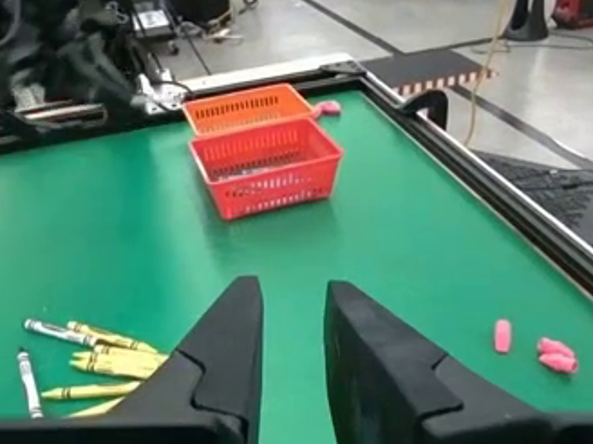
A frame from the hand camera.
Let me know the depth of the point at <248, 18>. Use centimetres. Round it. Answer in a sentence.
It's about 383 centimetres away.
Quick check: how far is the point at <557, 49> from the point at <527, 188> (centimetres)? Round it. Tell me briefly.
Roughly 238 centimetres.
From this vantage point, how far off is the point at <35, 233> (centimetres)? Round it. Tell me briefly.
Maybe 62 centimetres.
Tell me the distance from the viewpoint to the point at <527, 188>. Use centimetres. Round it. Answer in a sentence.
It's about 123 centimetres away.
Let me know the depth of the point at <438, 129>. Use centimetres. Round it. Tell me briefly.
Maybe 74 centimetres.
